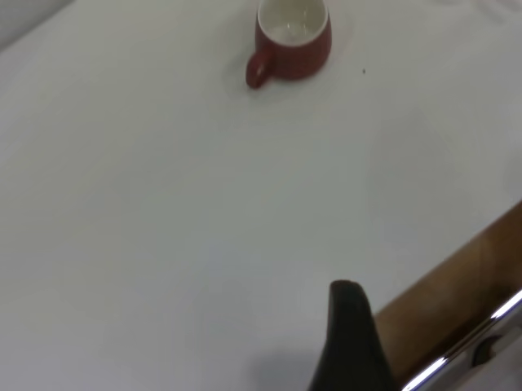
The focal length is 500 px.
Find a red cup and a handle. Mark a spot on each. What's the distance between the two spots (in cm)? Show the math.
Red cup: pixel (292, 28), depth: about 63.2 cm
Handle: pixel (262, 63), depth: about 56.8 cm
Offset in the image plane: about 7.2 cm
Depth offset = 63.2 - 56.8 = 6.4 cm
Distance = sqrt(offset in the image plane^2 + depth offset^2) = sqrt(7.2^2 + 6.4^2) = 9.6 cm
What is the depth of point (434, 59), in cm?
62.9
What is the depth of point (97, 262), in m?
0.60
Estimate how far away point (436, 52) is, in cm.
63.1
